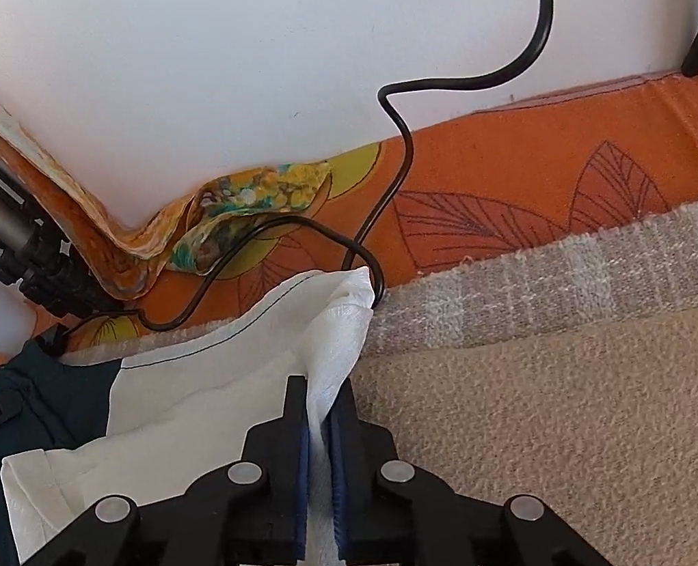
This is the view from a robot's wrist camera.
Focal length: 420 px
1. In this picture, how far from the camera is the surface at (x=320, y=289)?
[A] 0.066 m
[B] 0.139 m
B
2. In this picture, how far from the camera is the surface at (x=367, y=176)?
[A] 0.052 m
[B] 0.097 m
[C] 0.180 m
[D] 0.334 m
C
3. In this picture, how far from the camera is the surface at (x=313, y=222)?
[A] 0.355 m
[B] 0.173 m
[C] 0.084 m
B
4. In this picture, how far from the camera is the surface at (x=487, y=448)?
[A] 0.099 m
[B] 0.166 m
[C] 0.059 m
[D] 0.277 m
A
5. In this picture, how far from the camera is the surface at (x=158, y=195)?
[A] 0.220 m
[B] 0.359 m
A
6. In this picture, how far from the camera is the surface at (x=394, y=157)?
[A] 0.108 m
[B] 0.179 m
B
